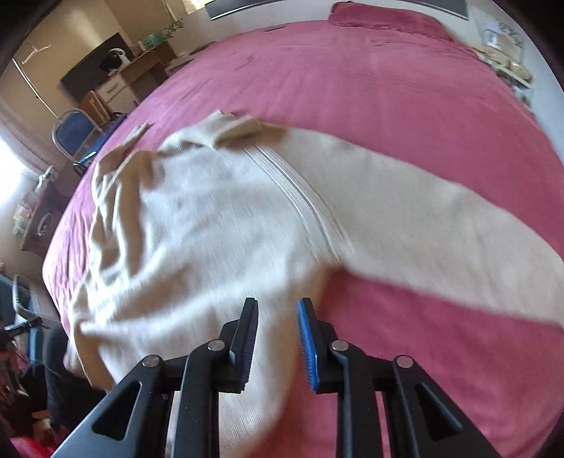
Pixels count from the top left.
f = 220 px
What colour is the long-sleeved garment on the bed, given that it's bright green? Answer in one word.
Beige
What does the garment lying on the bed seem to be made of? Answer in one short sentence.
It seems to be made of soft fabric.
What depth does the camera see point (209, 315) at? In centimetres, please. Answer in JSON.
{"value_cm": 17.3}
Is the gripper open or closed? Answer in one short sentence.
The gripper is open.
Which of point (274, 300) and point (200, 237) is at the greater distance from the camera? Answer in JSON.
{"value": "point (200, 237)"}
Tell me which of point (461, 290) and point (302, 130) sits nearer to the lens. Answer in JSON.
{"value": "point (461, 290)"}
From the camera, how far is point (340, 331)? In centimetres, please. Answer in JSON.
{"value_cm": 16.0}
